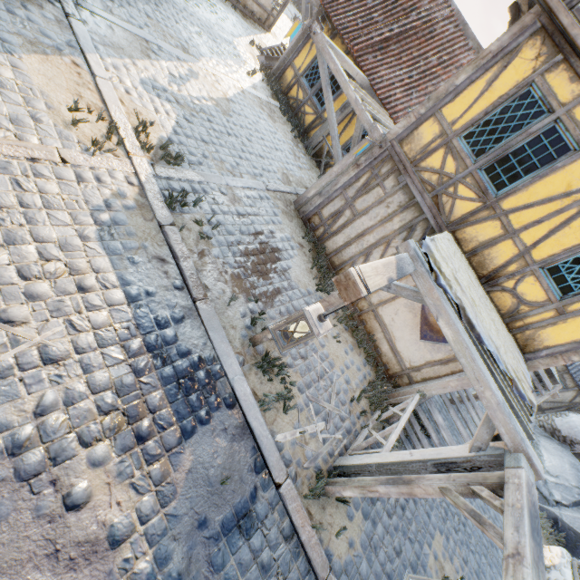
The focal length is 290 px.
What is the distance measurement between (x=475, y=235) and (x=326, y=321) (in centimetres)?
493

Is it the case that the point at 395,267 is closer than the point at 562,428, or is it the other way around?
the point at 395,267

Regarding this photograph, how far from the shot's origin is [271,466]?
14.4 ft

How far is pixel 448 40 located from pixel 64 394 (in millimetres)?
13461

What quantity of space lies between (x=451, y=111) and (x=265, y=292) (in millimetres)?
5247

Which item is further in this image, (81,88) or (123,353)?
(81,88)

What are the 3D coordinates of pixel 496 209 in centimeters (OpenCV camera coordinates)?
(404, -157, 568)

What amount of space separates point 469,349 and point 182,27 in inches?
438

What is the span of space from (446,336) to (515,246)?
3353 mm

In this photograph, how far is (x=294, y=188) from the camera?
893cm

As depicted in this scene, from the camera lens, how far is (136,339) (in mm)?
3889

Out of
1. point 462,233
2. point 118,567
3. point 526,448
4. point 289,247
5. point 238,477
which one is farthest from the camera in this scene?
point 289,247

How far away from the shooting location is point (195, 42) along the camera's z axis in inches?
340

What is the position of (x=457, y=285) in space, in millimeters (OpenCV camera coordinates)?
(2538, -62, 4402)

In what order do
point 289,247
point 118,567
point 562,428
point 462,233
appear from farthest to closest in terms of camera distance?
point 562,428 → point 289,247 → point 462,233 → point 118,567

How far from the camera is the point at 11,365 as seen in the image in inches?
116

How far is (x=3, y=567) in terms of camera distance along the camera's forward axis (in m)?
2.40

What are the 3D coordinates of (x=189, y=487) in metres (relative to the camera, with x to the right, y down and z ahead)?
(-1.23, 2.43, 3.57)

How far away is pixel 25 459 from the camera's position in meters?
2.75

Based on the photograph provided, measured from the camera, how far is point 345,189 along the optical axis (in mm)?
7484

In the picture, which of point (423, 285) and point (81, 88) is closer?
point (423, 285)

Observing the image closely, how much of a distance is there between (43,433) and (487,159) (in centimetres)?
791

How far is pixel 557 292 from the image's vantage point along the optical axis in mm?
5387
